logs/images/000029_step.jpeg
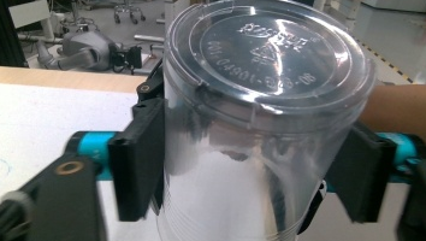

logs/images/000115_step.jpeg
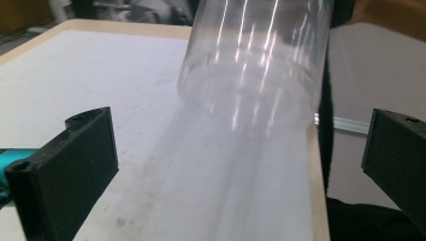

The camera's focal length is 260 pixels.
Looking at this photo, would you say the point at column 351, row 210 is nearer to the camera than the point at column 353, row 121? yep
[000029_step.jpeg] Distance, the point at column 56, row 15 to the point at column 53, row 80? 2.67 m
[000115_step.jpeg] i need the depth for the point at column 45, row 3 2.22 m
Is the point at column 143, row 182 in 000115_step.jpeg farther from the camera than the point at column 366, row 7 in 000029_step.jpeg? nope
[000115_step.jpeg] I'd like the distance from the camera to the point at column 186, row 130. 0.32 m
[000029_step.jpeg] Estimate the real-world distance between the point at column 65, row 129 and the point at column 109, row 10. 3.79 m
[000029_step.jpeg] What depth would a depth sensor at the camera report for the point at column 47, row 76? 0.56 m
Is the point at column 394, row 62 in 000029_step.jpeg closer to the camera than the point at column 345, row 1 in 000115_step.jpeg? nope
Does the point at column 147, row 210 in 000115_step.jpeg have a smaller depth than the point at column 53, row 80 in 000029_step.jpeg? yep
